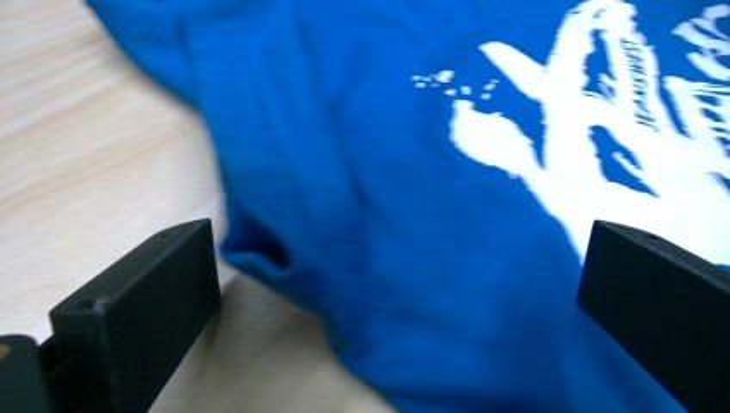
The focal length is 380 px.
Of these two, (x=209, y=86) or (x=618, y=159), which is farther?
(x=618, y=159)

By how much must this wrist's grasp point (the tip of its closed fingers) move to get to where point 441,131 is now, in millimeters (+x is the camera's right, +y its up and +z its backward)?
(17, 33, -16)

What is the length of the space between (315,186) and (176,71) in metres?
0.072

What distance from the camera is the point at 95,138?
116mm

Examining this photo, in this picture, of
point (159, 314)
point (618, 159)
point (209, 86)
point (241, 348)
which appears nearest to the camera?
point (159, 314)

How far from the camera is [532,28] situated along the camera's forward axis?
169 mm

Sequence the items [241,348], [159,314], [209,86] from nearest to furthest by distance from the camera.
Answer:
[159,314]
[241,348]
[209,86]

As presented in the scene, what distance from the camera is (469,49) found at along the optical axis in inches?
6.11

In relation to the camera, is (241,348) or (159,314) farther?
(241,348)

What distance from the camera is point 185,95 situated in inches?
4.88

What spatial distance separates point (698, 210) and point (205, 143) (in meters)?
0.166

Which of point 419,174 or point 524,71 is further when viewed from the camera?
point 524,71

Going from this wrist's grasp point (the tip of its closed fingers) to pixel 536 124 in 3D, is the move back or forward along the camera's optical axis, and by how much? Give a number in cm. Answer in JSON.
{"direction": "forward", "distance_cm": 2.5}

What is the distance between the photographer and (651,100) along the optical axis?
154 millimetres

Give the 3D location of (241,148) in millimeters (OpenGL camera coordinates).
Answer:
(-32, 15, -98)

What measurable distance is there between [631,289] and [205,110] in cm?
11.6

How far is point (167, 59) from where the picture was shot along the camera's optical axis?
127 millimetres

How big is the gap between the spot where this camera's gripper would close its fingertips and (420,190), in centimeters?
1.5

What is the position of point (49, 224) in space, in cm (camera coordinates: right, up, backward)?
(-8.6, -0.5, -10.0)

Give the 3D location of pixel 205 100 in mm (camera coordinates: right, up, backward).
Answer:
(-48, 32, -113)

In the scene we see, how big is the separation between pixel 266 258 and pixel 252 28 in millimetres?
94

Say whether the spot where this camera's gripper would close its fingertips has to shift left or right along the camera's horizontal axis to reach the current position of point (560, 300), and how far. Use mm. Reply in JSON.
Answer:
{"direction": "right", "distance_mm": 41}

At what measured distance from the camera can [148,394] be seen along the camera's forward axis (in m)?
0.060

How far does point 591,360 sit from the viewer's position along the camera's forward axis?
8.5 cm

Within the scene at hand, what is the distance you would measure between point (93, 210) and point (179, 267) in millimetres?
54

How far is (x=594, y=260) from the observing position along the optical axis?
83mm
